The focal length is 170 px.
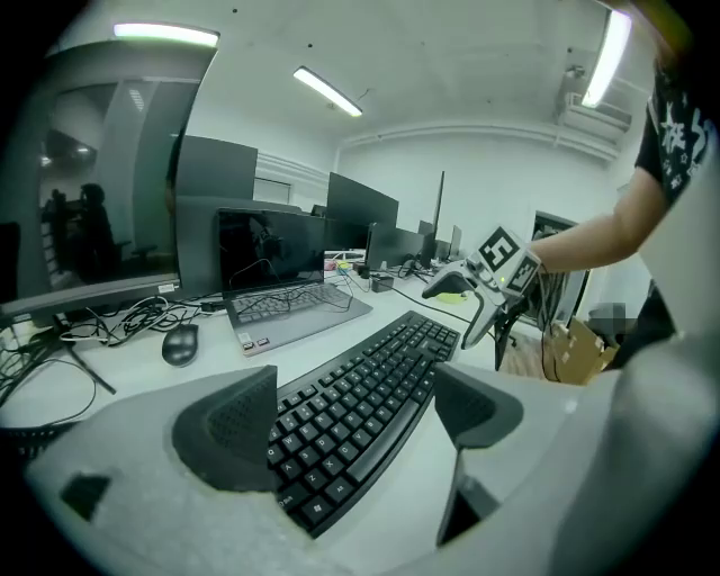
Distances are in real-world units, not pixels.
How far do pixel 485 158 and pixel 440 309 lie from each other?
9.845 feet

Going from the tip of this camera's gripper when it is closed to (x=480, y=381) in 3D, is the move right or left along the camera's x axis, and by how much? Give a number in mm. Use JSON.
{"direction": "right", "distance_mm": 40}

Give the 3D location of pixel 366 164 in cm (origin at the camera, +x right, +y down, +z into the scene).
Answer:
(13.1, -249.0, 309.4)

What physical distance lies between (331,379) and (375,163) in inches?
149.21

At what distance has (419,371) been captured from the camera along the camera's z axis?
228 mm

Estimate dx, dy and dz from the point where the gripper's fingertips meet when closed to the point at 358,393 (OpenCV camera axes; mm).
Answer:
(-10, 76, 72)

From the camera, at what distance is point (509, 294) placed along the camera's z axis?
19.8 cm

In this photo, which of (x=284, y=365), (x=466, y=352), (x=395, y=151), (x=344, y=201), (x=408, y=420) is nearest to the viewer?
(x=408, y=420)

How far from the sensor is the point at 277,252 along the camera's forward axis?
1.433 ft

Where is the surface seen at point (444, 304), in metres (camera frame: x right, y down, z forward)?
(0.307, 0.071, 0.575)

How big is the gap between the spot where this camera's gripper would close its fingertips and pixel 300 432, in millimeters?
109

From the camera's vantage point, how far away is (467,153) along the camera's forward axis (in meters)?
2.041

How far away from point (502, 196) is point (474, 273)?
283.6 cm

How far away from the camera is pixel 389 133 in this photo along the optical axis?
2.497 m

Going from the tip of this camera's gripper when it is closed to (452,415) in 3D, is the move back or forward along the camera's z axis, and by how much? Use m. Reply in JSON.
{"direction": "back", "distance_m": 0.048}

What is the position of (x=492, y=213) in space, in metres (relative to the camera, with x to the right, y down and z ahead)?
(1.970, -1.067, 2.045)

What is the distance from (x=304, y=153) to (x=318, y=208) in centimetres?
229.7

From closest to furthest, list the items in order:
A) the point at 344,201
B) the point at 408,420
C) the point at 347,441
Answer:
the point at 347,441 → the point at 408,420 → the point at 344,201

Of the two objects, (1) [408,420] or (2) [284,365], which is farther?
(2) [284,365]

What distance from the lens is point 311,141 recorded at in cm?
268.0

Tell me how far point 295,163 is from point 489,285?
3.477 m

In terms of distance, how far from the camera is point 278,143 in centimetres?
226.6

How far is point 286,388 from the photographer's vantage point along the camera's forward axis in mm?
170

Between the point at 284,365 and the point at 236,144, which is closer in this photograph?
the point at 284,365

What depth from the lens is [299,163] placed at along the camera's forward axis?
2605mm

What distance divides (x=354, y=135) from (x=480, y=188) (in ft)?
8.883

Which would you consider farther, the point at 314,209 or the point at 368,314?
the point at 314,209
